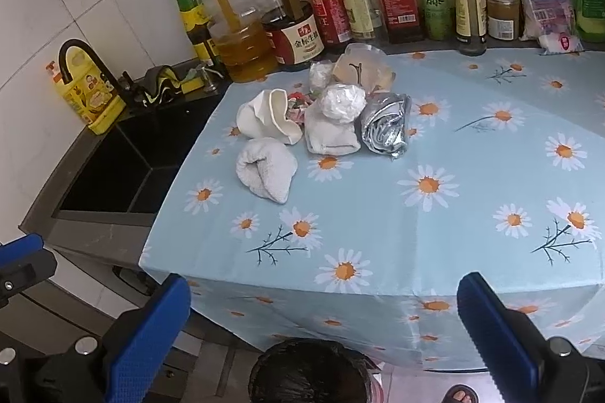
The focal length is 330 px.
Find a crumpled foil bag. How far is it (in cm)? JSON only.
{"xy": [386, 130], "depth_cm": 36.6}
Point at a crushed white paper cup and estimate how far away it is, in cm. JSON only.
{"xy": [270, 116], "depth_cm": 42.3}
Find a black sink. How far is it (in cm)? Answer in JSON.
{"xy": [131, 165], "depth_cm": 81.7}
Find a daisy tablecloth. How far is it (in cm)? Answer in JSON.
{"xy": [458, 207], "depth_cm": 31.9}
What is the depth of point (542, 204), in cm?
28.7
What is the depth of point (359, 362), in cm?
54.1
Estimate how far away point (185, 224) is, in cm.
42.2
